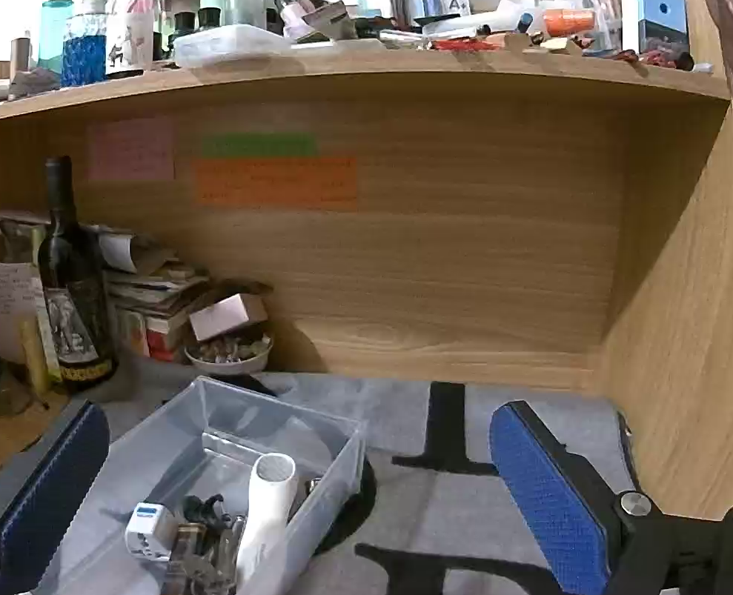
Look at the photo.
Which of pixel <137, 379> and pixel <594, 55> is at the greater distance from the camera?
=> pixel <137, 379>
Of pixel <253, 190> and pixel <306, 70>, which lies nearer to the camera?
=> pixel <306, 70>
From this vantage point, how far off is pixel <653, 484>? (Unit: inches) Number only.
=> 13.1
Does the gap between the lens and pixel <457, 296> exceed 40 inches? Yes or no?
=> No
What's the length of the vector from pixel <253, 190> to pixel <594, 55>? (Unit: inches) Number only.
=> 16.1
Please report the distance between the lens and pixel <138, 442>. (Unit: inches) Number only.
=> 12.5
